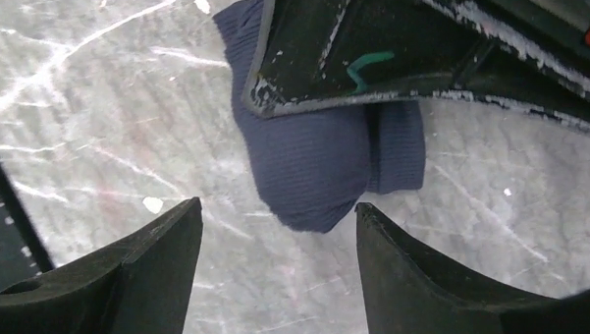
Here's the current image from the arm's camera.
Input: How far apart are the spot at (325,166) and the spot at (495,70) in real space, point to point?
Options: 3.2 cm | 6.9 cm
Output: 6.9 cm
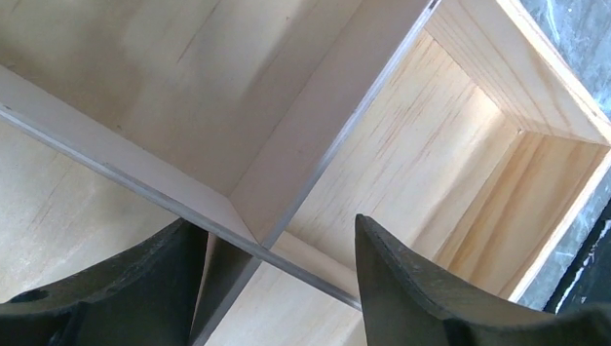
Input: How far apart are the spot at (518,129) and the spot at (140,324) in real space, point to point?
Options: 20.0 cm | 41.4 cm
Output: 20.0 cm
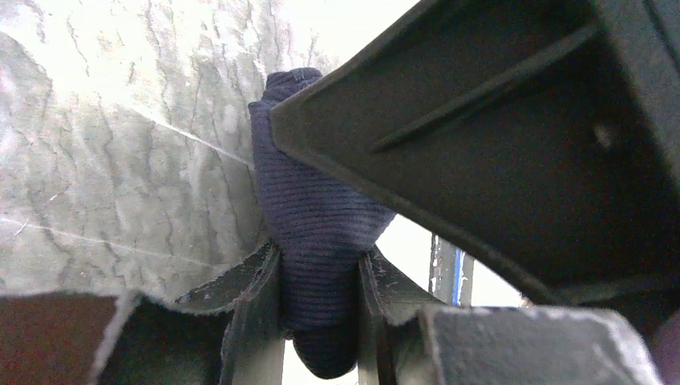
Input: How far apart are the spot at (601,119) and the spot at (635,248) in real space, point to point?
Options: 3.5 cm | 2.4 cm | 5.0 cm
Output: 2.4 cm
